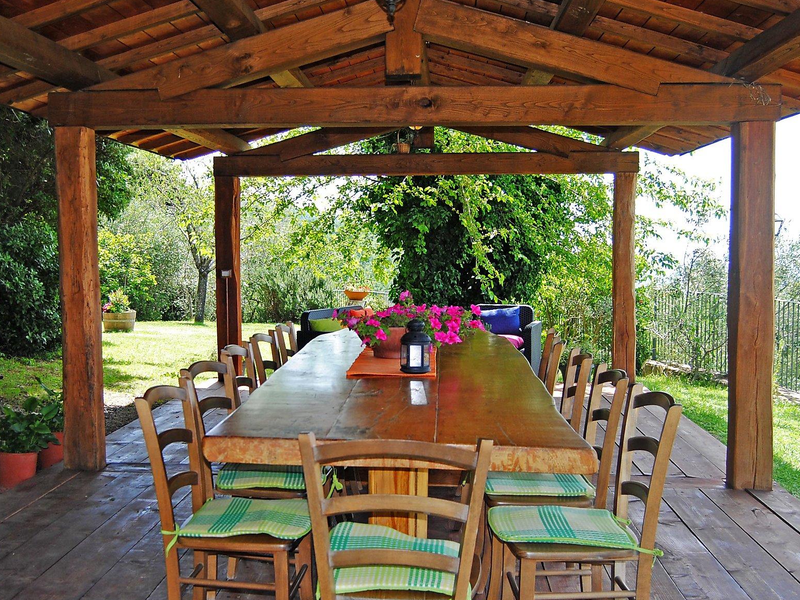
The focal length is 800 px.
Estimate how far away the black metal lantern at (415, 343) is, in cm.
374.0
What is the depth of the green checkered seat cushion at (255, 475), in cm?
313.3
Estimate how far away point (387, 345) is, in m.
4.238
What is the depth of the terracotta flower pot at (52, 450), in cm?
507.8
